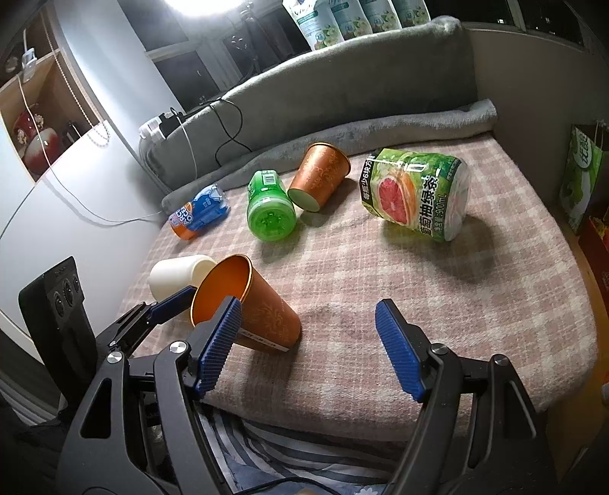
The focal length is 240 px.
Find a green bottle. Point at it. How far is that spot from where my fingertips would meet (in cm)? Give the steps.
Where the fingertips would meet: at (307, 305), depth ≈ 12.9 cm
Green bottle: at (271, 215), depth ≈ 29.3 cm
Ahead = object depth - fingertip depth = 29.3 - 12.9 = 16.4 cm
Right of the fingertips ≈ -4.4 cm
Down from the fingertips ≈ -6.8 cm
Distance = sqrt(ahead^2 + right^2 + down^2) = sqrt(16.4^2 + (-4.4)^2 + (-6.8)^2) = 18.3 cm
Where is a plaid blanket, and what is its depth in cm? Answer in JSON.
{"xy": [485, 306], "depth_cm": 14.8}
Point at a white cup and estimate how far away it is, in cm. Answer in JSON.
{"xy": [170, 275], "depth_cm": 25.7}
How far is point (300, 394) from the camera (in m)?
0.17
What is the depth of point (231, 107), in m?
0.40
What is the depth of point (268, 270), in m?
0.29
